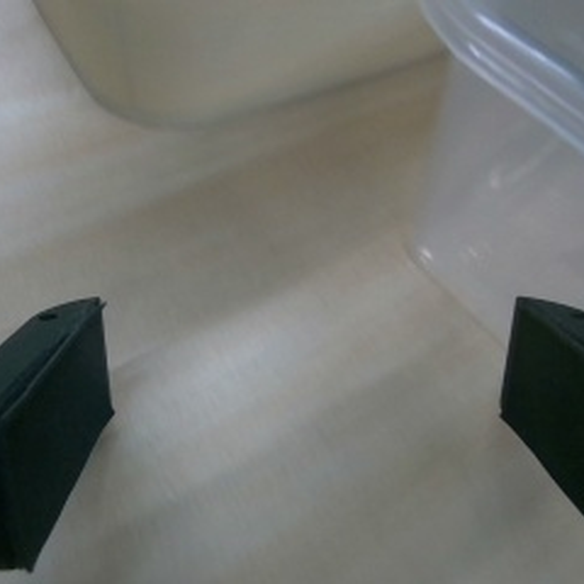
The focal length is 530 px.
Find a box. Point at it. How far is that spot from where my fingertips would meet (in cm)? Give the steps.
Where the fingertips would meet: at (312, 327), depth ≈ 11.4 cm
Box: at (183, 62), depth ≈ 12.9 cm
Forward = object depth - fingertip depth = 12.9 - 11.4 = 1.5 cm
Right of the fingertips ≈ -3.0 cm
Down from the fingertips ≈ -6.4 cm
Straight-line distance = √(forward² + right² + down²) = √(1.5² + (-3.0)² + (-6.4)²) = 7.2 cm
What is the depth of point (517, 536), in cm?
10.6
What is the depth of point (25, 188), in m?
0.131
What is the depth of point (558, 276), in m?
0.127
